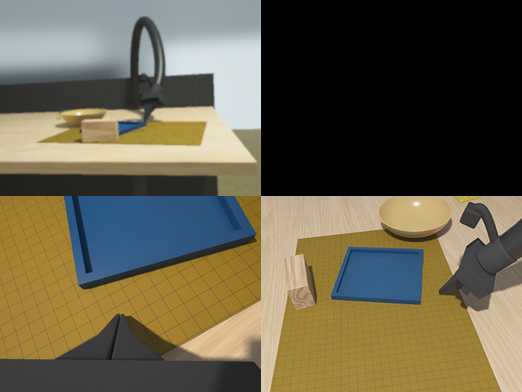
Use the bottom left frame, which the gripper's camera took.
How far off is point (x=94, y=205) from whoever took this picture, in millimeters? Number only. 179
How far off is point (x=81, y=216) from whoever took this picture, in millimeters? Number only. 177
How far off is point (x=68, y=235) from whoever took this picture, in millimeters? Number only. 176
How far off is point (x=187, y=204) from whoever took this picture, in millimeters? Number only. 165
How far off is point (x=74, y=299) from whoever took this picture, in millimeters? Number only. 154
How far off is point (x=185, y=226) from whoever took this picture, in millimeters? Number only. 158
